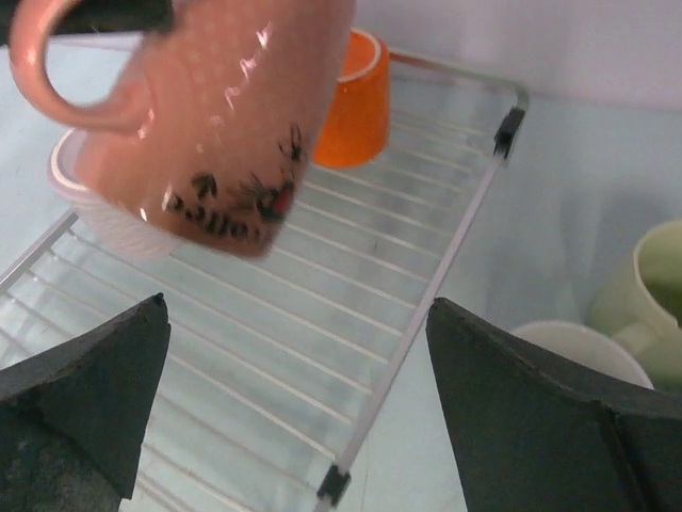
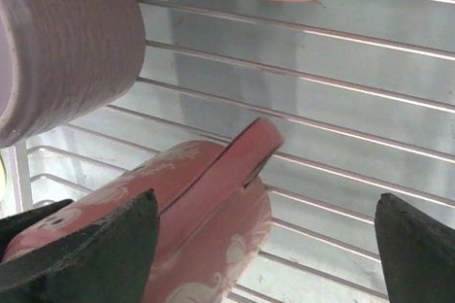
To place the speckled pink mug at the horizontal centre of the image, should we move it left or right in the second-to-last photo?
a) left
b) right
b)
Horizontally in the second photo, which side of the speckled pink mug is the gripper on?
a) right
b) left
a)
